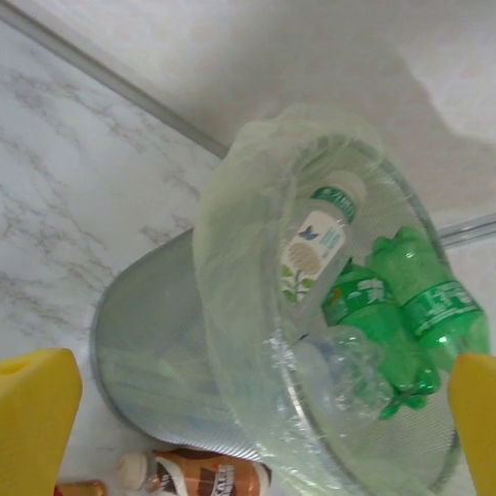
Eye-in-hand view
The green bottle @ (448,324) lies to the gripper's right.
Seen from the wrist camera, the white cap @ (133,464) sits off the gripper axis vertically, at 29.3 centimeters down.
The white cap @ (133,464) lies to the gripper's left.
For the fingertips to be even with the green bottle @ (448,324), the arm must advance 17.7 centimeters.
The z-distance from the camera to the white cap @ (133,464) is 37.9 centimeters.
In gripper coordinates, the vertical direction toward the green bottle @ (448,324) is down.
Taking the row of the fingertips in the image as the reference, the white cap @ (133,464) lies below it.
